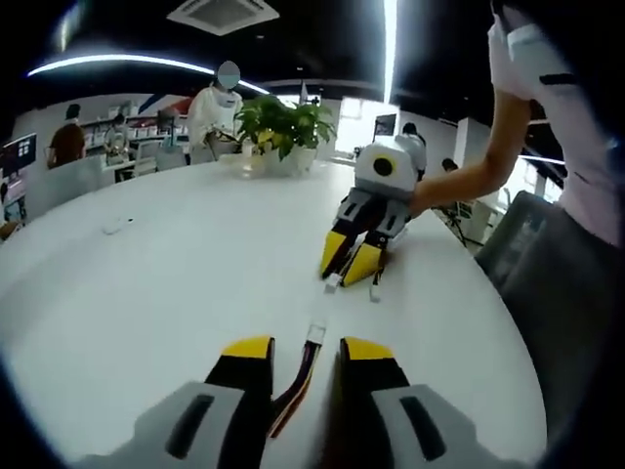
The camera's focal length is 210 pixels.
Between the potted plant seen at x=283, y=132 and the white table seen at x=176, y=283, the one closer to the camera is the white table.
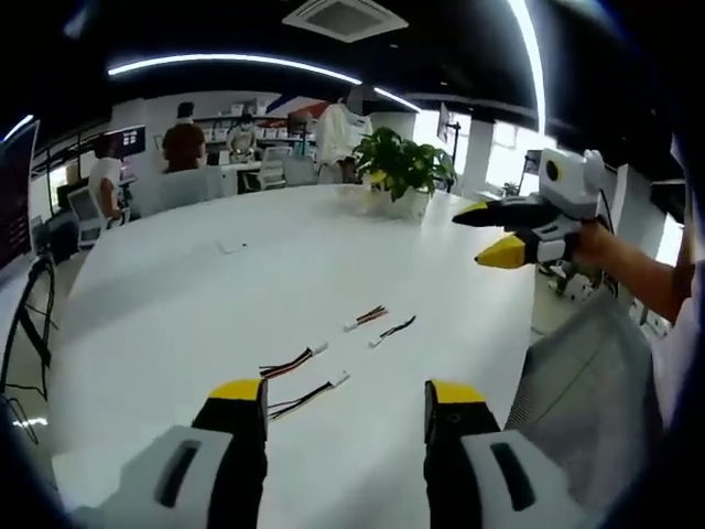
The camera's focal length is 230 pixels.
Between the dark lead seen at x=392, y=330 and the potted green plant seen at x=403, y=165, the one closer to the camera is the dark lead.
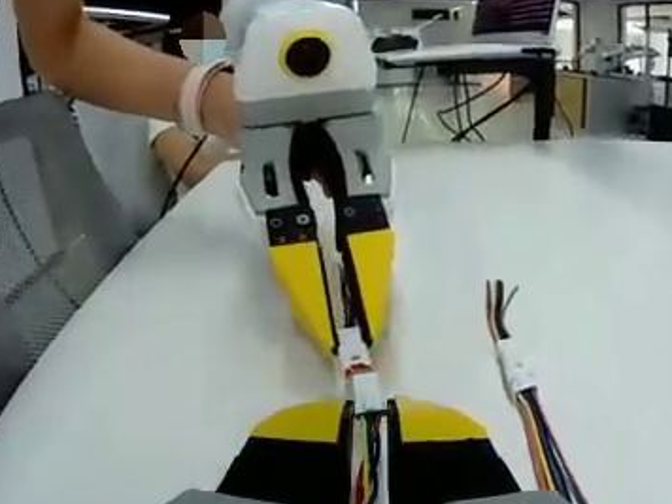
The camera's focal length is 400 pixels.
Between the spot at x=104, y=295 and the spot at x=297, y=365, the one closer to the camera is the spot at x=297, y=365.
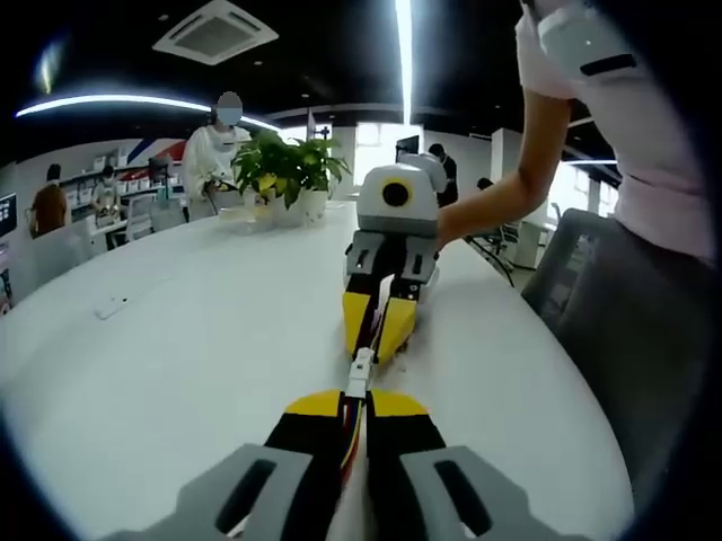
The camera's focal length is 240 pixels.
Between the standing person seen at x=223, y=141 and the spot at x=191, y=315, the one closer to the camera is the spot at x=191, y=315.
